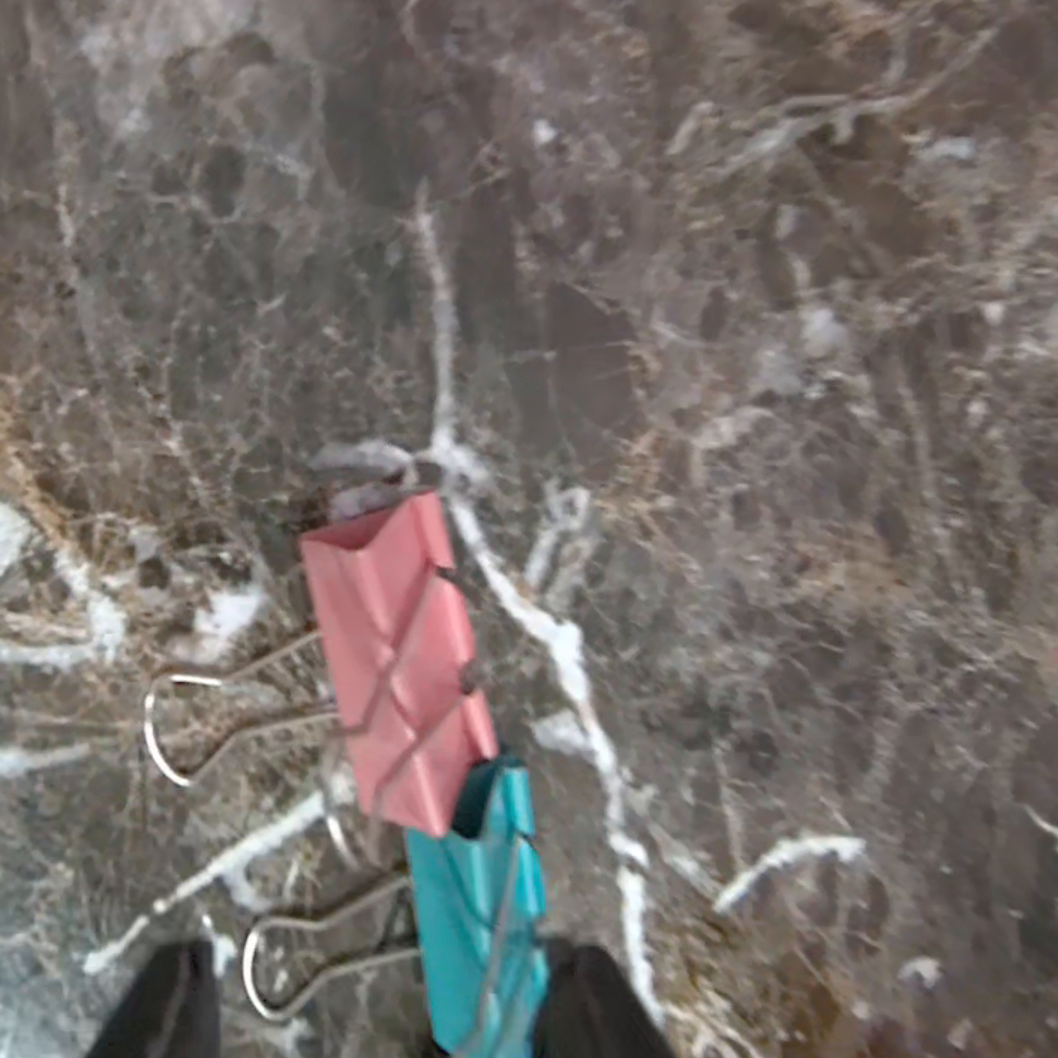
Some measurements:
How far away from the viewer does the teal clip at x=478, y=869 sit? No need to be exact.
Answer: 0.18 m.
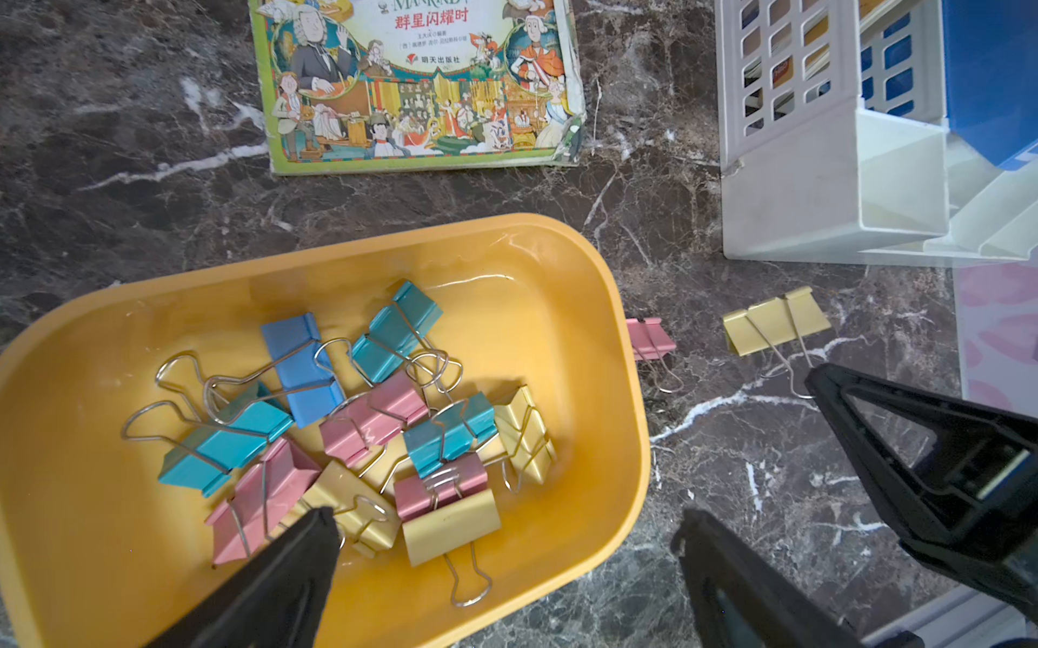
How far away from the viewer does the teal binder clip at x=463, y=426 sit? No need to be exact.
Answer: 0.20 m.
